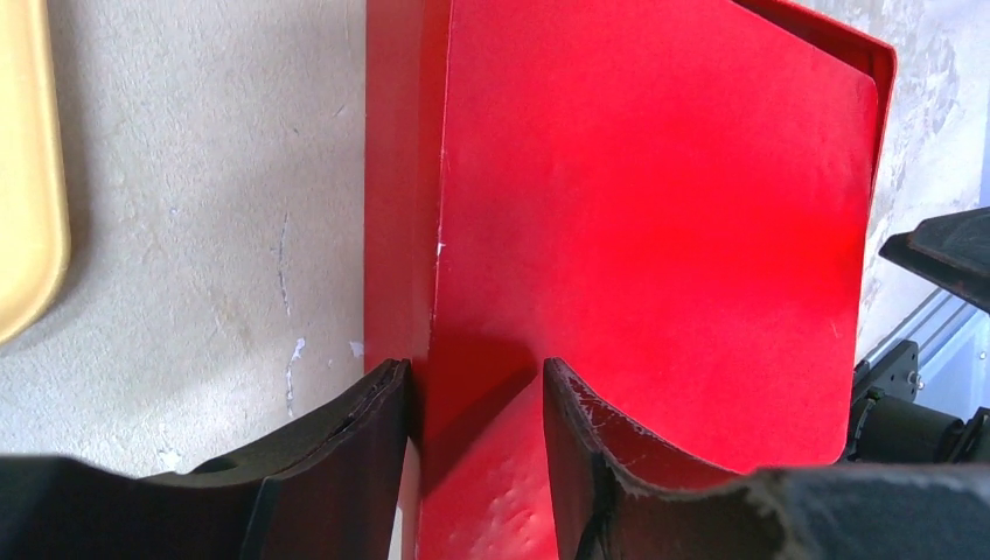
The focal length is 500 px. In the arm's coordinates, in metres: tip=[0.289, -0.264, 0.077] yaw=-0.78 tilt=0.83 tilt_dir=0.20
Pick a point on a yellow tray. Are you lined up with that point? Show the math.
Yellow tray: pixel (32, 181)
Spot straight below the gripper: (476, 369)
Offset right in the picture ≈ -0.104 m
Offset up in the picture ≈ 0.054 m
Picture right, in the arm's axes = (cos(yaw), sin(yaw)) = (cos(-0.78), sin(-0.78)) = (0.711, -0.703)
Picture up, in the arm's axes = (-sin(yaw), cos(yaw)) = (0.703, 0.711)
Move = offset right × picture right + offset up × picture up = -0.104 × (0.711, -0.703) + 0.054 × (0.703, 0.711) = (-0.036, 0.112) m
New position = tip + move = (0.289, -0.264) + (-0.036, 0.112) = (0.253, -0.152) m
Length of the move = √((-0.036)² + 0.112²) = 0.118 m
Lined up (within 0.02 m)? 0.118 ≥ 0.02, so no
